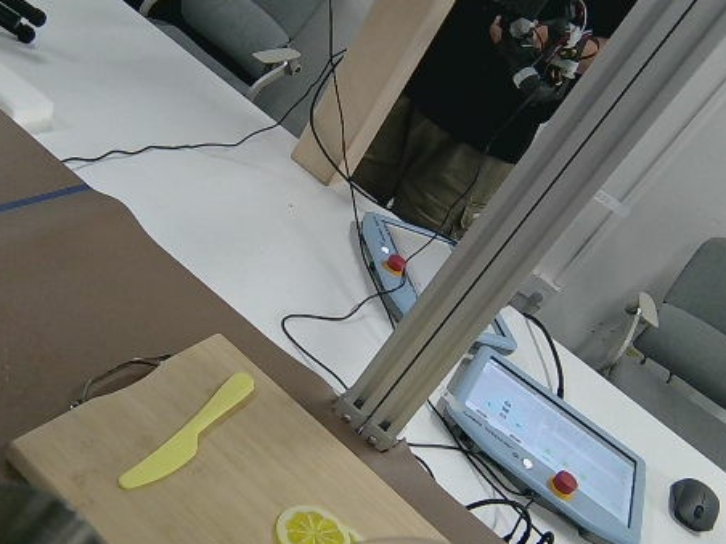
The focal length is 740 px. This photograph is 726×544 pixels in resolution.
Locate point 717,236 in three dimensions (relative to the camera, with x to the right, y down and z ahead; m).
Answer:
(1.094, -0.108, 2.336)

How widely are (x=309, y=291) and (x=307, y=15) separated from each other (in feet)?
5.08

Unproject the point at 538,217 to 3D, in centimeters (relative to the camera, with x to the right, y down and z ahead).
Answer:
(13.6, -4.2, 58.3)

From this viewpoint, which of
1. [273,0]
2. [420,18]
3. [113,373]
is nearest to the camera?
[113,373]

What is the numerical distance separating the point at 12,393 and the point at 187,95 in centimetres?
91.2

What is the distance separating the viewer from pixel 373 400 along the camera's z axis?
691 millimetres

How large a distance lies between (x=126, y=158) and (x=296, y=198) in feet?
0.98

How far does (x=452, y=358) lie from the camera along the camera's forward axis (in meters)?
0.65

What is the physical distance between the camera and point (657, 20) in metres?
0.52

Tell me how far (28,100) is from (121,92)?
23.5 centimetres

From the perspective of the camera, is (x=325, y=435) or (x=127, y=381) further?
(x=325, y=435)

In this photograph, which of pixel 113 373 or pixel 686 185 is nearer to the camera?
pixel 113 373

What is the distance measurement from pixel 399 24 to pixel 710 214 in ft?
4.93

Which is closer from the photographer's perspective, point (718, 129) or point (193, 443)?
point (193, 443)

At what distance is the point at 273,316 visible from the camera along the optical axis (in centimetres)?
97.5

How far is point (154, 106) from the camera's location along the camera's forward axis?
126.4 cm

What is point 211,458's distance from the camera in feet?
1.90

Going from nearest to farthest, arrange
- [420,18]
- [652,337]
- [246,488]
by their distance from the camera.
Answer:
[246,488] < [420,18] < [652,337]

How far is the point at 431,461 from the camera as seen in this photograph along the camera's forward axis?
908 mm

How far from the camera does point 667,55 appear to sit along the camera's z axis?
1.703 ft

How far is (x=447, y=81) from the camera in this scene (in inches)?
62.72

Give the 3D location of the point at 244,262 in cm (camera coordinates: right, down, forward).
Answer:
(-16.6, -1.3, 104.0)

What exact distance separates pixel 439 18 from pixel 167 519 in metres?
0.99
